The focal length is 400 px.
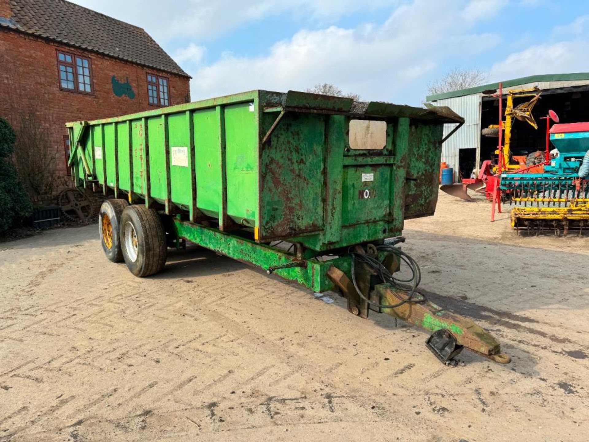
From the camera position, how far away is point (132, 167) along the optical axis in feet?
18.7

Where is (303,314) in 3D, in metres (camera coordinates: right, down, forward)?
(0.10, 1.03, 4.36)

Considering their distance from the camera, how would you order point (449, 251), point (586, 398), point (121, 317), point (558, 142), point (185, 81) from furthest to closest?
point (185, 81), point (558, 142), point (449, 251), point (121, 317), point (586, 398)

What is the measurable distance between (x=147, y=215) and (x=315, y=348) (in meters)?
3.23

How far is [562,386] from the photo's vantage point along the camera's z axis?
9.62ft

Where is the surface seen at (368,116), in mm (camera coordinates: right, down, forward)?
(651, -914, 3461)

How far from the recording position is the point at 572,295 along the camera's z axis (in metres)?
4.75

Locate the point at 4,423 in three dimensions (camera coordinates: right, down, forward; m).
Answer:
(-1.93, 1.34, 2.63)

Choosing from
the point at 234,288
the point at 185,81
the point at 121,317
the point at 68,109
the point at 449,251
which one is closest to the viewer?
the point at 121,317

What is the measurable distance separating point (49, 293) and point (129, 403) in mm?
3106

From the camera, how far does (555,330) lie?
3.85m

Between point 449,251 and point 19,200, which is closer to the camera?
point 449,251

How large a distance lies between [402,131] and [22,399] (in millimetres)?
3828

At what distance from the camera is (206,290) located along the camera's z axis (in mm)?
5176

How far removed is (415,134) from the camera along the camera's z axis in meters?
4.08

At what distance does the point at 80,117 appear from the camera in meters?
13.9

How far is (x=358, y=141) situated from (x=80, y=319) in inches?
136

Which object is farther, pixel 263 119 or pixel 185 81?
pixel 185 81

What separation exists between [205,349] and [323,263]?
1326 mm

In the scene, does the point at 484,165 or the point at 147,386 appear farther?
the point at 484,165

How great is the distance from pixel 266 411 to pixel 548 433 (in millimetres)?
1778

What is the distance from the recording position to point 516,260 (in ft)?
20.9

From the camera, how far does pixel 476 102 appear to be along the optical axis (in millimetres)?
19219
